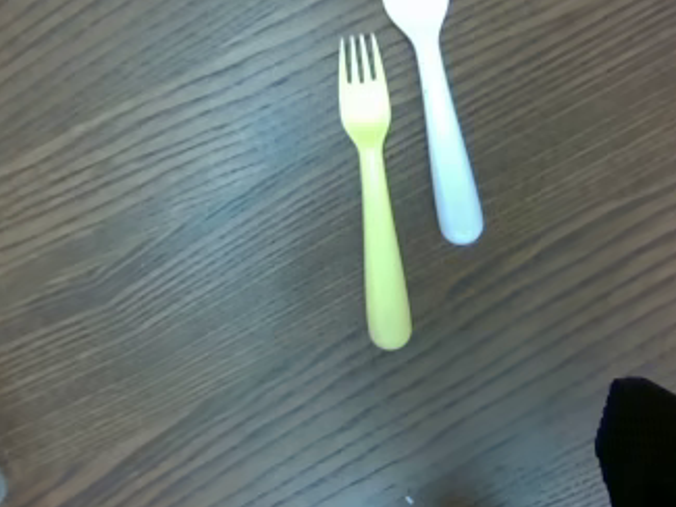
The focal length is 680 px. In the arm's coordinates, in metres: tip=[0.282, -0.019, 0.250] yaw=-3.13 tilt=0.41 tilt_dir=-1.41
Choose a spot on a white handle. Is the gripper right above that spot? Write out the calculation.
White handle: pixel (452, 173)
Spot straight below the gripper: (302, 226)
Error right in the picture ≈ 0.075 m
Error up in the picture ≈ 0.028 m
Picture right, in the arm's axes = (cos(yaw), sin(yaw)) = (cos(-3.13), sin(-3.13)) = (-1.000, -0.012)
Picture up, in the arm's axes = (-sin(yaw), cos(yaw)) = (0.012, -1.000)
Move = error right × picture right + error up × picture up = 0.075 × (-1.000, -0.012) + 0.028 × (0.012, -1.000) = (-0.075, -0.029) m
New position = tip + move = (0.282, -0.019) + (-0.075, -0.029) = (0.207, -0.048) m
Distance to move = √((-0.075)² + (-0.029)²) = 0.080 m
Lined up (within 0.02 m)? 0.080 ≥ 0.02, so no
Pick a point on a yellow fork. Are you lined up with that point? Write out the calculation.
Yellow fork: pixel (365, 96)
Spot straight below the gripper: (302, 226)
Error right in the picture ≈ 0.031 m
Error up in the picture ≈ 0.068 m
Picture right, in the arm's axes = (cos(yaw), sin(yaw)) = (cos(-3.13), sin(-3.13)) = (-1.000, -0.012)
Picture up, in the arm's axes = (-sin(yaw), cos(yaw)) = (0.012, -1.000)
Move = error right × picture right + error up × picture up = 0.031 × (-1.000, -0.012) + 0.068 × (0.012, -1.000) = (-0.030, -0.068) m
New position = tip + move = (0.282, -0.019) + (-0.030, -0.068) = (0.252, -0.087) m
Distance to move = √((-0.030)² + (-0.068)²) = 0.074 m
Lined up (within 0.02 m)? 0.074 ≥ 0.02, so no
